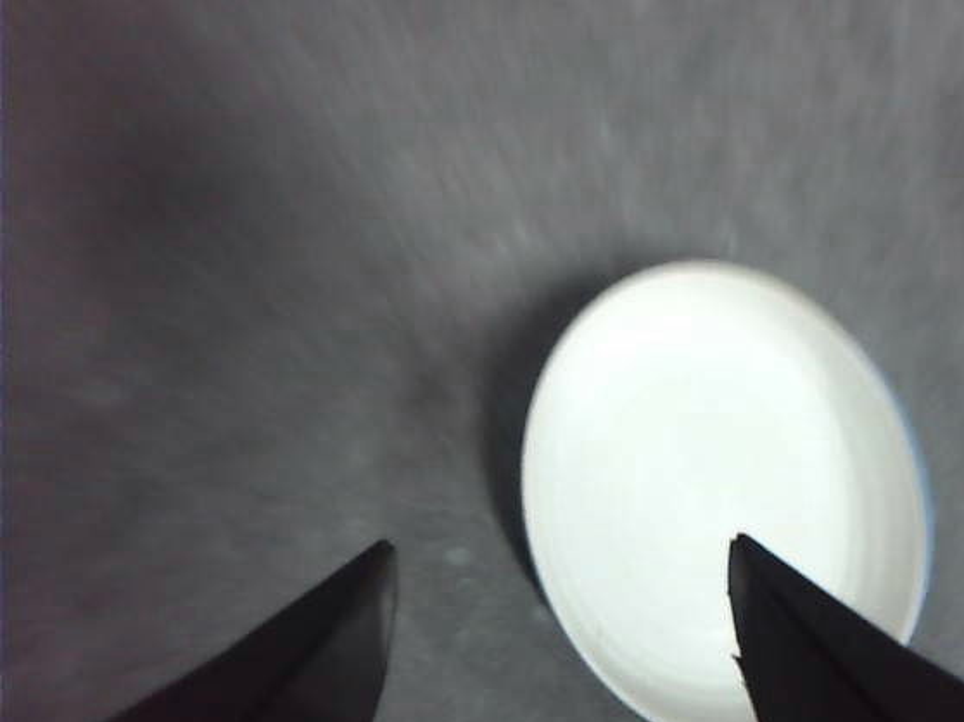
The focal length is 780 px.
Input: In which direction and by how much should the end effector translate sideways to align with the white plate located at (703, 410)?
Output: Right 2.6in.
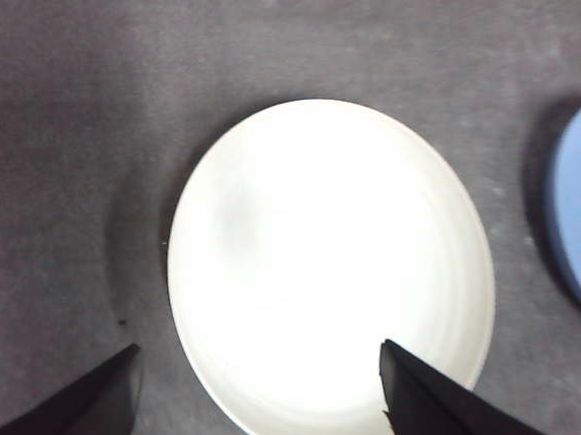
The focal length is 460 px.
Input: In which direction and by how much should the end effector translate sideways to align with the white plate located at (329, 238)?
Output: Right 1.6in.
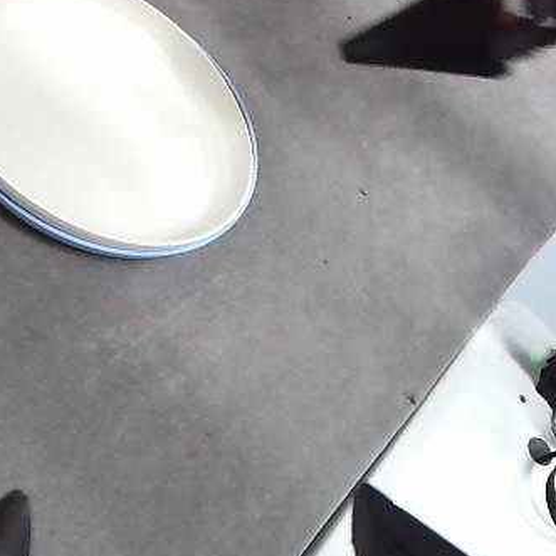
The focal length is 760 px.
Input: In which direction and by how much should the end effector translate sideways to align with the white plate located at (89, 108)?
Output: Left 2.6in.
